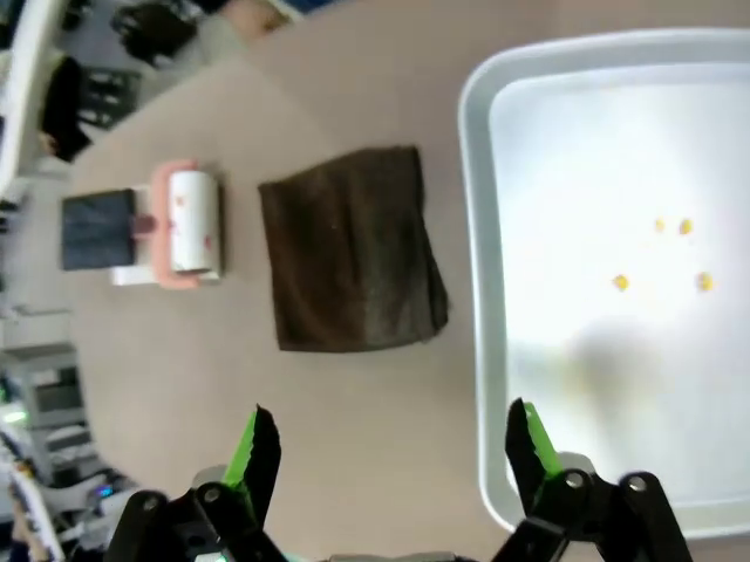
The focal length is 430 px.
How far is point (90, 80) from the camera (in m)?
1.836
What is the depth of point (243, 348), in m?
0.435
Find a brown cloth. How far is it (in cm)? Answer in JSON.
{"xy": [358, 283], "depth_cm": 34.8}
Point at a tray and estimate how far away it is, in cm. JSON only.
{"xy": [605, 151], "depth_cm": 25.8}
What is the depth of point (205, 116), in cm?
46.1
